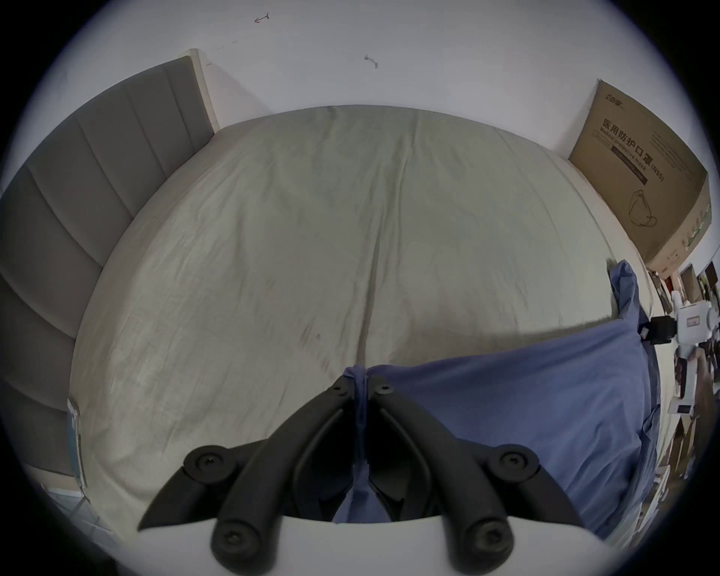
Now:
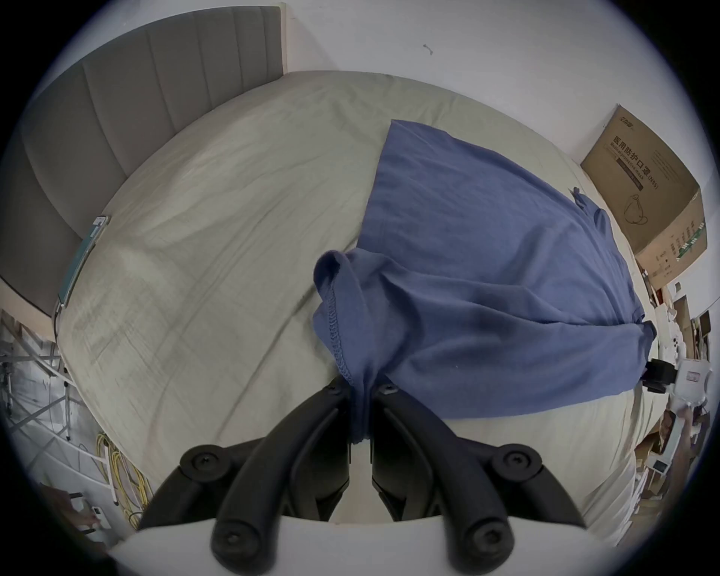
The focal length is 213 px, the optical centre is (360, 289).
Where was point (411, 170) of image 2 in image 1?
hidden
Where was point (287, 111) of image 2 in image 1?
[183, 248]
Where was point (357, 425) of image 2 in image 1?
on the gripper
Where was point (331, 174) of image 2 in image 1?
hidden
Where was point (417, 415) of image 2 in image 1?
on the gripper
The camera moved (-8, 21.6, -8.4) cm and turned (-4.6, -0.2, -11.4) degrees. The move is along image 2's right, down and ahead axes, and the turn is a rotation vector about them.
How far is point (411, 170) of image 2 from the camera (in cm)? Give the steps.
Match in image 1: hidden, so can't triangulate
Depth by eye ≈ 22.0 cm
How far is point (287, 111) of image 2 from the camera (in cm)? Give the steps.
Match in image 1: (183, 248)
Lens distortion: too large to triangulate
Depth by eye ≈ 29.3 cm
